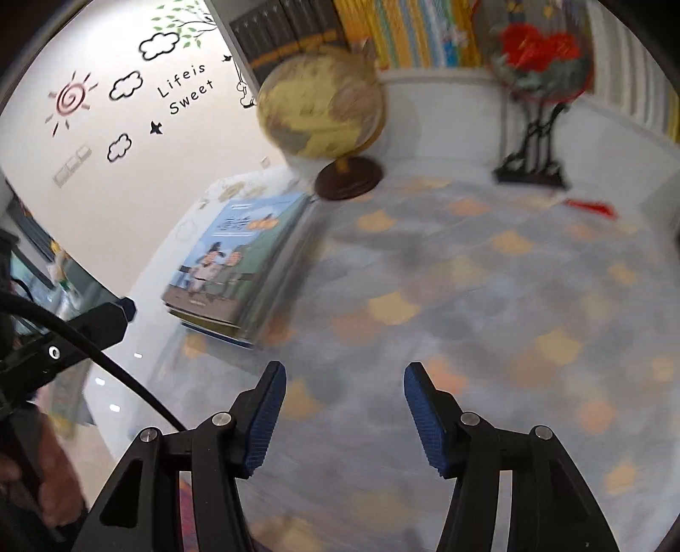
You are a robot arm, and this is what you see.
Which has the larger distance to the camera, the point at (188, 191) or the point at (225, 248)? The point at (188, 191)
I wonder if the point at (171, 167) is further away from the camera than the point at (536, 270). True or false? True
What's the spatial distance between the point at (298, 397) and the point at (536, 270)? Give it in inches. 12.3 in
How far back from the lens is the point at (216, 281)? Give it in inches. 12.0 in
Depth of the point at (298, 397) from the viewer? Give it in inches. 10.1 in
Say the depth of the point at (512, 327). Give it in inches. 9.0 in
